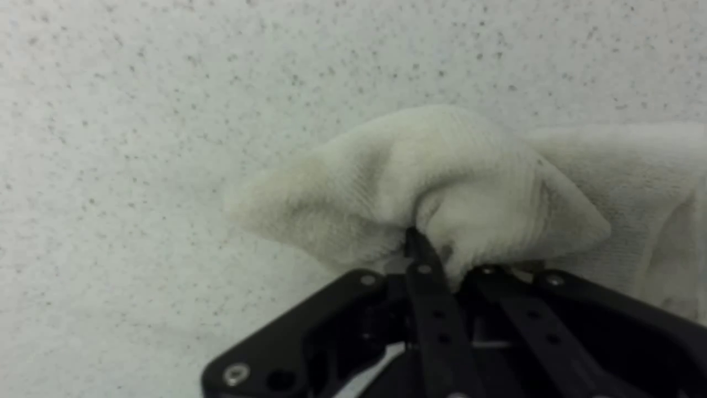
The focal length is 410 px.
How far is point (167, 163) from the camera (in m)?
0.168
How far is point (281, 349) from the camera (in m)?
0.092
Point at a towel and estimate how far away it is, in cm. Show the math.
Pixel: (578, 198)
Edges: (463, 274), (475, 113)
Span in the image = sqrt((475 - 463)**2 + (274 - 113)**2) = 161 px
Real span ~ 5.8 cm
Distance from the camera = focal length * real span / span in the image = 410 * 5.8 / 161 = 14.8 cm
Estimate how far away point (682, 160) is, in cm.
14.6
